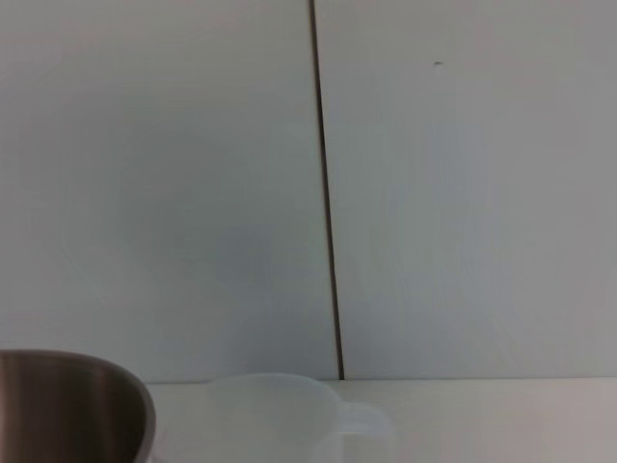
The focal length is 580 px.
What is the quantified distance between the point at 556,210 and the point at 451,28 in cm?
14.0

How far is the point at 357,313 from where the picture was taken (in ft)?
1.408

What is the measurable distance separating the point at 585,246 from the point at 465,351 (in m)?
0.111

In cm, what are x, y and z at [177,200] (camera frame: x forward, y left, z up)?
(41.8, 9.8, 2.3)

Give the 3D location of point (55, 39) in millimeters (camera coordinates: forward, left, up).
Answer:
(403, 177, 132)

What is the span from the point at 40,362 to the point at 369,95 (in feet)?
0.827

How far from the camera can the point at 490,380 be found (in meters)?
0.435

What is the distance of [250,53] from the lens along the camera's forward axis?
391 millimetres

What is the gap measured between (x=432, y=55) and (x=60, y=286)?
317mm

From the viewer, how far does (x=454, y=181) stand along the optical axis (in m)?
0.397

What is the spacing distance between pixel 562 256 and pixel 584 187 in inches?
1.93

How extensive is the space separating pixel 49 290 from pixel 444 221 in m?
0.299

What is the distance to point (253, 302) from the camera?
43.3 cm

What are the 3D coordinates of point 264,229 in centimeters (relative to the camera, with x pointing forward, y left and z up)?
(41.7, 3.6, 0.3)

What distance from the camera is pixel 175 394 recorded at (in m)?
0.443

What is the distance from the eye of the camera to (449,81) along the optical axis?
1.251 feet

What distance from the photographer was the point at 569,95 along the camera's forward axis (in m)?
0.377

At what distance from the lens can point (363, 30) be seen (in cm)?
37.9
